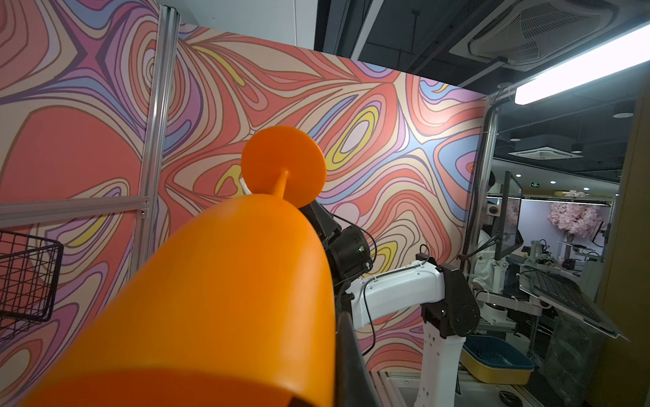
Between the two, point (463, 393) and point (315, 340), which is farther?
point (463, 393)

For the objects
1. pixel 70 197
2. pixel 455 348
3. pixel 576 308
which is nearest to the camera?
pixel 455 348

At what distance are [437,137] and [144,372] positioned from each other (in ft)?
2.777

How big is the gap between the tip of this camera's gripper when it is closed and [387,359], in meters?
0.851

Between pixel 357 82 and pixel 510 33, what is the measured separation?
2.319 metres

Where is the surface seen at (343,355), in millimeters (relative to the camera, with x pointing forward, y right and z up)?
(71, 6, -46)

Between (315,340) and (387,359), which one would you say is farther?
(387,359)

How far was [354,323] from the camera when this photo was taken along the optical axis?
0.343 metres

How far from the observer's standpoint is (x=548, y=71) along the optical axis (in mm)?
582

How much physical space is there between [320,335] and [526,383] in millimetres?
1210

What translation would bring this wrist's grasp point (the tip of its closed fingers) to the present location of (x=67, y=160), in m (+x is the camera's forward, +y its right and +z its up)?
(0.346, -0.506, 0.122)

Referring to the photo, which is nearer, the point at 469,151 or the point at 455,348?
the point at 455,348

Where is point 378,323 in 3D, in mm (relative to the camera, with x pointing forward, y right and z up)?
(765, 178, -390)

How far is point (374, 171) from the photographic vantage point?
2.384 ft

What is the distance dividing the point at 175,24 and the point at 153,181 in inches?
16.68

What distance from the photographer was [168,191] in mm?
672

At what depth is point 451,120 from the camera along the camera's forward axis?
756mm

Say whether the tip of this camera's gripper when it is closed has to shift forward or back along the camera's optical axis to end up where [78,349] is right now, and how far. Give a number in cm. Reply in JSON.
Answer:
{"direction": "back", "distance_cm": 4.5}

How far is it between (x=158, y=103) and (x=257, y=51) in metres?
0.315

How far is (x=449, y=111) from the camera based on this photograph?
753 mm

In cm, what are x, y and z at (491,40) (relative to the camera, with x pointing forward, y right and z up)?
(215.7, 157.6, 142.5)

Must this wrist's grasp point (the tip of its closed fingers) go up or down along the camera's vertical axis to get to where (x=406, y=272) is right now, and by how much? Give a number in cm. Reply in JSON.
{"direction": "down", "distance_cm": 7.0}

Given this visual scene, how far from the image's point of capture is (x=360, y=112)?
71.0cm

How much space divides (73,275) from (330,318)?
0.695m

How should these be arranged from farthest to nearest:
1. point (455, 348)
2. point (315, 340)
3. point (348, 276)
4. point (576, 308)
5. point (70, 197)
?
point (576, 308) > point (70, 197) > point (455, 348) > point (348, 276) > point (315, 340)

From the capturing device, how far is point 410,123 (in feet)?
2.407

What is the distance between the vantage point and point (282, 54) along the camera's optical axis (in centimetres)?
67.9
